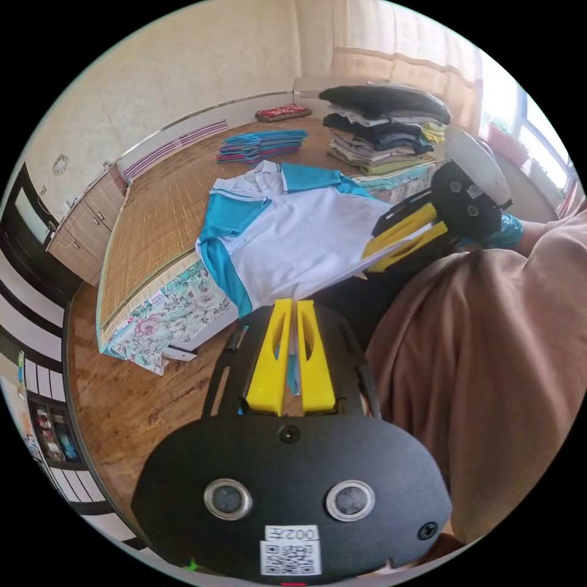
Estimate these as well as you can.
Q1. The point at column 194, row 350 and the point at column 375, row 171: which one is nearer to the camera? Answer in a sentence.
A1. Of the point at column 194, row 350 and the point at column 375, row 171, the lower depth value goes to the point at column 375, row 171.

Q2. The point at column 223, row 333 and the point at column 298, row 194: which one is nearer to the camera? Answer in a sentence.
A2. Of the point at column 223, row 333 and the point at column 298, row 194, the lower depth value goes to the point at column 298, row 194.

Q3. The point at column 163, row 387 and the point at column 348, row 246: which one is nearer to the camera? Answer in a sentence.
A3. Of the point at column 163, row 387 and the point at column 348, row 246, the lower depth value goes to the point at column 348, row 246.

Q4. Report the depth value at the point at column 342, row 229. In m, please. Answer in a sentence.
A4. From the lens, the point at column 342, row 229 is about 0.393m away.

Q5. how far the point at column 223, row 333 from the point at column 375, row 171
In m, please. Answer in a sentence.
A5. As the crow flies, the point at column 223, row 333 to the point at column 375, row 171 is 1.132m.

Q6. What is the distance between the point at column 163, row 387 and the point at column 348, row 246, measured point to point? In m, please. Answer in a sentence.
A6. The real-world distance between the point at column 163, row 387 and the point at column 348, row 246 is approximately 1.235m.

